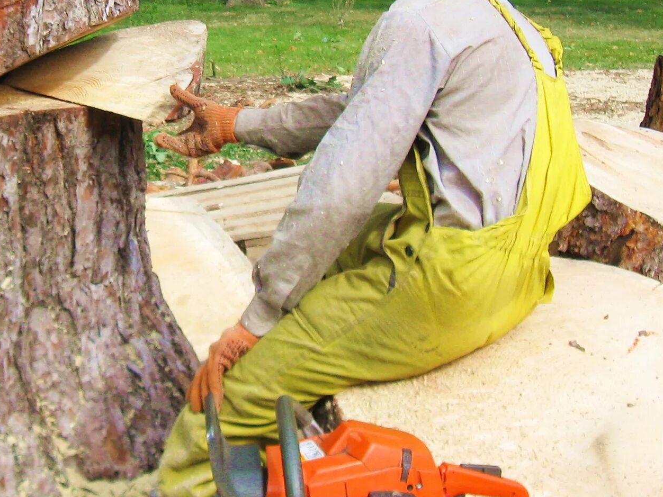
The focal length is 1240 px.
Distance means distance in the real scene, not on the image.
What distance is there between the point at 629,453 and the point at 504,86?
720mm

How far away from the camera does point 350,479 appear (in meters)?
2.11

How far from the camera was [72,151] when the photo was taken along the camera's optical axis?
2554mm

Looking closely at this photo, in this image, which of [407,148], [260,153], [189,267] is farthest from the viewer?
[260,153]

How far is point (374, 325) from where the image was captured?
240 cm

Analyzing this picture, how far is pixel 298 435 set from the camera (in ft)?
7.40

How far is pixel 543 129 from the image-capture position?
8.01 ft

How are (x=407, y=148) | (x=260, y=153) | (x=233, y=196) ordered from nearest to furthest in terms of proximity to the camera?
1. (x=407, y=148)
2. (x=233, y=196)
3. (x=260, y=153)

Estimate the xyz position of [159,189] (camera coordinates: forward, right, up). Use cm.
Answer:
(501, -70, 24)

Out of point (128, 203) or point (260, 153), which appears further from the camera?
point (260, 153)

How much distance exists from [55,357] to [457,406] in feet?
2.76

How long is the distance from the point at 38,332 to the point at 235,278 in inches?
47.1

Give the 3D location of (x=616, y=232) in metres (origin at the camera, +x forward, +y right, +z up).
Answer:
(3.47, 0.76, 0.05)

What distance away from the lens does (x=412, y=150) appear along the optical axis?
2409 mm

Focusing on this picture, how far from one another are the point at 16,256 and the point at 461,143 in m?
0.93

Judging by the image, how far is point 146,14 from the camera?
43.7 feet

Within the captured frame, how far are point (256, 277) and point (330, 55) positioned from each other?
738 centimetres

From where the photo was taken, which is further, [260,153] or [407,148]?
[260,153]

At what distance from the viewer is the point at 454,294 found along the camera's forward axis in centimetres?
236

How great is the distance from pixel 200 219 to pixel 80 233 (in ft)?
4.60

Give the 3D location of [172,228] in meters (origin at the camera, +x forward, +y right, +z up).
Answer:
(3.92, -0.50, 0.06)

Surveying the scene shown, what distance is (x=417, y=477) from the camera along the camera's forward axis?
2162mm

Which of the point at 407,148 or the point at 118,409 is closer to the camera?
the point at 407,148
